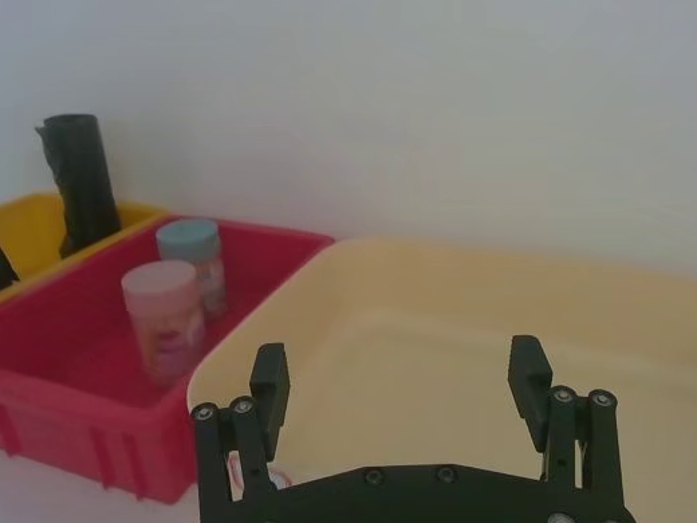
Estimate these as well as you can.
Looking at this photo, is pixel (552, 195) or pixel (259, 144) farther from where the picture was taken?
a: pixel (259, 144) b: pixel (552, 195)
a
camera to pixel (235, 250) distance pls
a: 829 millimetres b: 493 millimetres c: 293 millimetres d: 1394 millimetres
b
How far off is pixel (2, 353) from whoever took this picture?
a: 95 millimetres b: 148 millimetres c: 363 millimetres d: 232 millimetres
c
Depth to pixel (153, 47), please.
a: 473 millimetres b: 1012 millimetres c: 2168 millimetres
a
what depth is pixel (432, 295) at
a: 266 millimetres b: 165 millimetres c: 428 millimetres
c
